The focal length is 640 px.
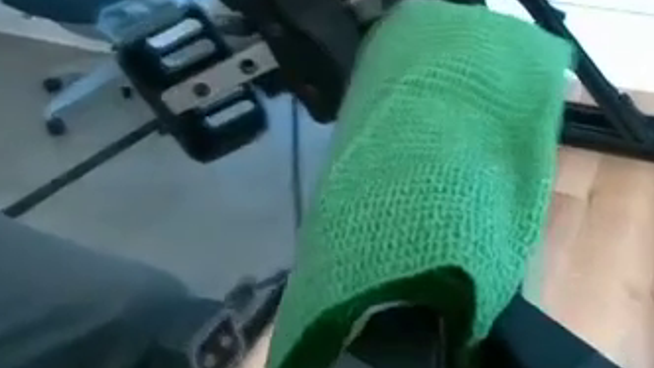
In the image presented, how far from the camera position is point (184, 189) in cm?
196.4

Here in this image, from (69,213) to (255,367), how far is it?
1.610m

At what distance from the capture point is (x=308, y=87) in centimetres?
20.8

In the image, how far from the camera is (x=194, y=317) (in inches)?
16.15

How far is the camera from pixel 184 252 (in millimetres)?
1713

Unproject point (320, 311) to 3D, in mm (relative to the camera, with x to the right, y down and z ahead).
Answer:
(-1, 17, 83)

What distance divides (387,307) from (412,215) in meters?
0.014

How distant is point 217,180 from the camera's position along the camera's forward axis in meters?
1.997

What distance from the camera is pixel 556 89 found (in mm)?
106

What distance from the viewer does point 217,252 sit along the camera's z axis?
1.704 metres

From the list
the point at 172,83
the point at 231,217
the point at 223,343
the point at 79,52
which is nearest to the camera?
the point at 172,83

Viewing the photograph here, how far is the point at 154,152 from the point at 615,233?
5.991 feet

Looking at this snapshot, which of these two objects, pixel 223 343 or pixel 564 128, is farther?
pixel 564 128

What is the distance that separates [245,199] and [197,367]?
4.975 ft

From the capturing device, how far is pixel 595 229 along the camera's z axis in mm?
547

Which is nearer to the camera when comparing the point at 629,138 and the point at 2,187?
the point at 629,138

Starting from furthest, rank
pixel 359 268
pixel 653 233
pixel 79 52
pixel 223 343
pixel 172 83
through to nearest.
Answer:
1. pixel 79 52
2. pixel 653 233
3. pixel 223 343
4. pixel 172 83
5. pixel 359 268

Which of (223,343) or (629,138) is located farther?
(629,138)

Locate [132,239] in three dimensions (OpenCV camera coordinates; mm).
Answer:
(-515, 148, 1775)

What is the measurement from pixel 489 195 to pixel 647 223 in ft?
1.743

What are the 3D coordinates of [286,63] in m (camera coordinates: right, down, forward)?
(-0.012, -0.038, 0.207)

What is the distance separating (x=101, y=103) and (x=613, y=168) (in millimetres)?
2171

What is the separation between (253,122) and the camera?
232 millimetres
